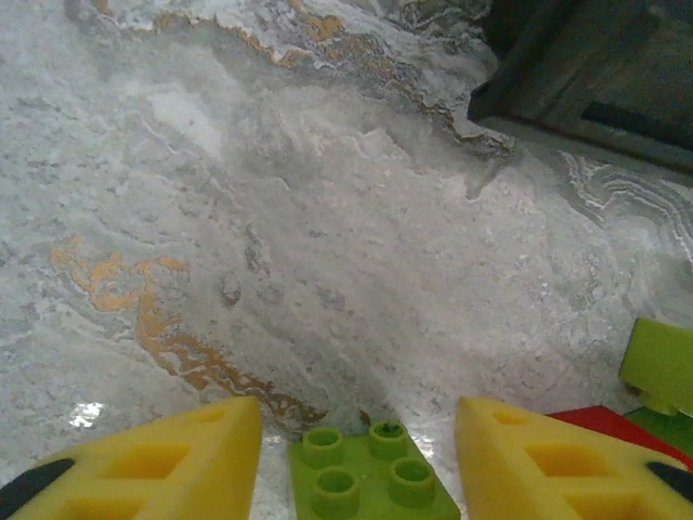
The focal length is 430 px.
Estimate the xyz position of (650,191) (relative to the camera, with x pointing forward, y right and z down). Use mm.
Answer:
(118, 84, -19)

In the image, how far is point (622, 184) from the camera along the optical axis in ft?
0.379

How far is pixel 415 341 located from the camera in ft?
0.357

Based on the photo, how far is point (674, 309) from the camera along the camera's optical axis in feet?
0.413

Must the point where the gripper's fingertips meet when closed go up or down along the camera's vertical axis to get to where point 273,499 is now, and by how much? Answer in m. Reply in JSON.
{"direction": "down", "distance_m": 0.026}

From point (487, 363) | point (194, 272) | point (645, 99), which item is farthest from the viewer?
point (487, 363)

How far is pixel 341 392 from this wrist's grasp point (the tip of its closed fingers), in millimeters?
14

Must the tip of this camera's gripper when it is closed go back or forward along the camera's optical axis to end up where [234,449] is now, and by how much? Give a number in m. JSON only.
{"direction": "back", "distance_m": 0.017}

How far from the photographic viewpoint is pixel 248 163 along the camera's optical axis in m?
0.094

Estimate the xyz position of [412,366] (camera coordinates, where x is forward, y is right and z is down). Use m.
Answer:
(0.110, 0.016, 0.027)

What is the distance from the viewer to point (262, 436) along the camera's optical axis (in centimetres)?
10.4

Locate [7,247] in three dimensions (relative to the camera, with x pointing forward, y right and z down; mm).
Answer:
(86, -70, -3)

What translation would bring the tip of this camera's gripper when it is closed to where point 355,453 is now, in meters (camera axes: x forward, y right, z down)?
(0.007, 0.000, 0.011)

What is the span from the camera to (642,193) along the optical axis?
0.385 ft

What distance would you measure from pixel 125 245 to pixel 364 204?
0.054m

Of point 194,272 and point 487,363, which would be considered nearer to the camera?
point 194,272

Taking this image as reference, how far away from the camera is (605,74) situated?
64 millimetres

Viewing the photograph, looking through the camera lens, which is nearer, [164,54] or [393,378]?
[164,54]

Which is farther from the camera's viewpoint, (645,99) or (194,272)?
(194,272)

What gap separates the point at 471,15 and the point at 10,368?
130 millimetres

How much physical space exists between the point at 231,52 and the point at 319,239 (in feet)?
0.146

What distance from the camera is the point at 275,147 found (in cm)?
9.4

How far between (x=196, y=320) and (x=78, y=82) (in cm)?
5.4

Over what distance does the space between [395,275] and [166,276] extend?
2.09 inches

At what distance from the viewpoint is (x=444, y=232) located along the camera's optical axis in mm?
106

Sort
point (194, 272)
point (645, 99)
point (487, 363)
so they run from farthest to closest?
point (487, 363)
point (194, 272)
point (645, 99)

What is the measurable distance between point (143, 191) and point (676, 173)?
0.361 ft
